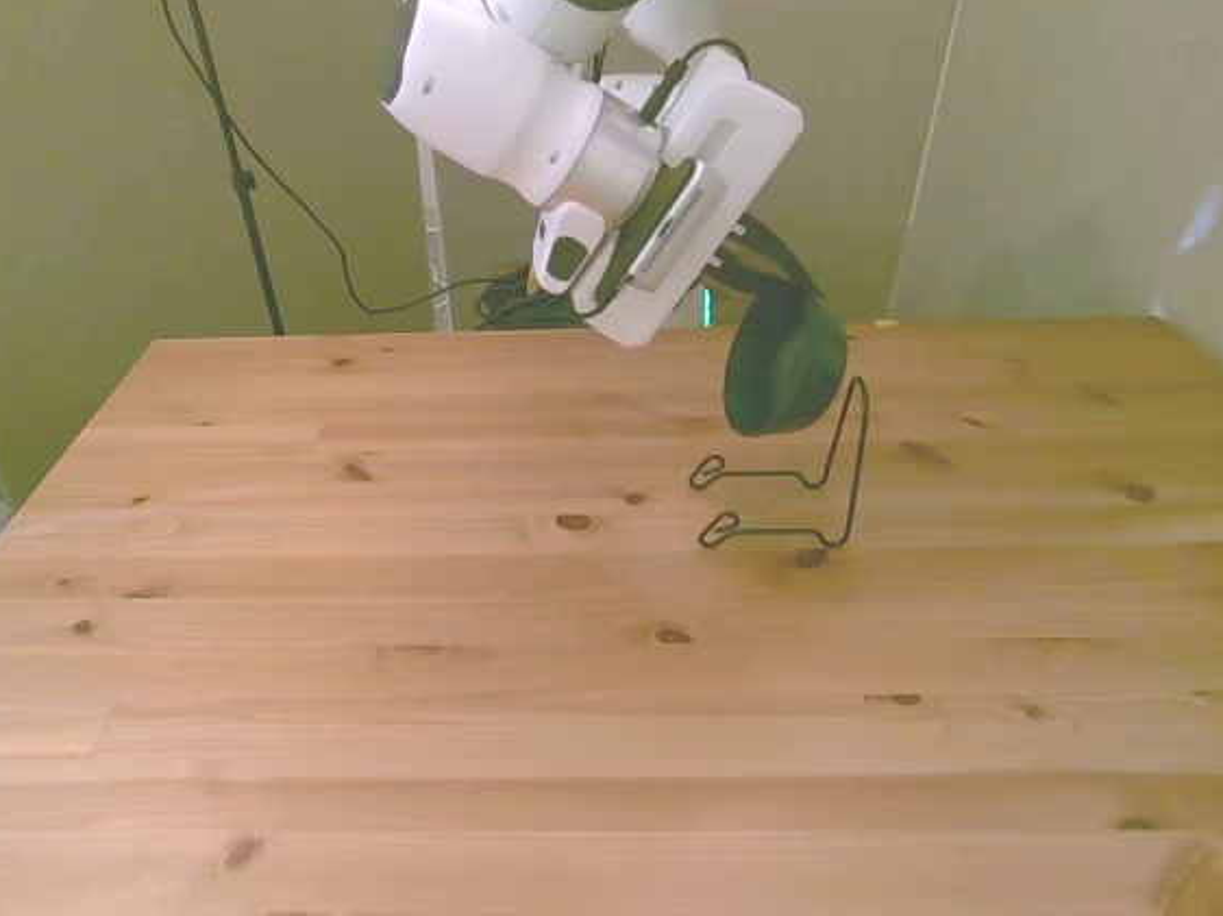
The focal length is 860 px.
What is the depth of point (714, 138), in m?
0.555
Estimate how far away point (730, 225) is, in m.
0.592
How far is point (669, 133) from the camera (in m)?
0.551
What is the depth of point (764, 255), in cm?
60.6
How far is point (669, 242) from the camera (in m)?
0.588
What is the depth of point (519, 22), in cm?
53.9
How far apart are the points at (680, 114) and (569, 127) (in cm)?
7.7
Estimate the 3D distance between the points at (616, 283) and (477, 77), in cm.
17.5
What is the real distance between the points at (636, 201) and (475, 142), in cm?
11.2
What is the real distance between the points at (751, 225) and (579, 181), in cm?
13.6
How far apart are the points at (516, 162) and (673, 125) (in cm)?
10.5
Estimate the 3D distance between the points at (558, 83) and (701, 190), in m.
0.120
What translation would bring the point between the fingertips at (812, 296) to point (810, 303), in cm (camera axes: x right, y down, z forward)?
-0.5, 0.6, -1.0
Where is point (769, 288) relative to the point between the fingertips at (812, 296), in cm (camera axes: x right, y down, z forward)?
-3.8, -0.4, -1.9
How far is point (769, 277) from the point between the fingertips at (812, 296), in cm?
4.7
